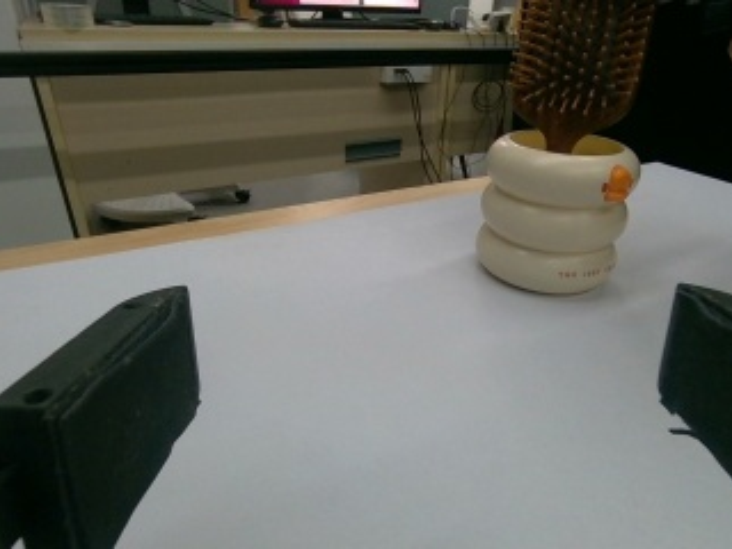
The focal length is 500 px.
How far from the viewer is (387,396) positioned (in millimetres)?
256

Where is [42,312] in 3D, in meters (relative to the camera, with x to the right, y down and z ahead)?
(-0.208, 0.024, 0.320)

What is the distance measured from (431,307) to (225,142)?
4.101ft

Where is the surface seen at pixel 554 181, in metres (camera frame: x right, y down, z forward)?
(0.119, -0.059, 0.311)

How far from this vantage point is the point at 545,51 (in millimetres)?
328

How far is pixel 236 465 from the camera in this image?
8.52 inches

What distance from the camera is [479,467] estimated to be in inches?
8.51

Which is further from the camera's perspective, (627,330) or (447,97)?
(447,97)

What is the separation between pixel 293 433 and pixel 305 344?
0.235 ft

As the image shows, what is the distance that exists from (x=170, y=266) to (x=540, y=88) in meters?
0.298

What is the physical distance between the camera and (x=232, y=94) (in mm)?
1378

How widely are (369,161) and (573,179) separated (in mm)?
1407

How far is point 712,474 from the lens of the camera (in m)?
0.214

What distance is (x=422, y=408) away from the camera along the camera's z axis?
249mm

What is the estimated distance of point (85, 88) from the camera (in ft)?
3.962

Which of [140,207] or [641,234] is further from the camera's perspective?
[140,207]

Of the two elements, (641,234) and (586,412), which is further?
(641,234)

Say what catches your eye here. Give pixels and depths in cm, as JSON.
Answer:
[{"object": "cup", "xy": [557, 213], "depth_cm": 32.2}, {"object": "hairbrush", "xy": [579, 62], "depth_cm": 31.8}]
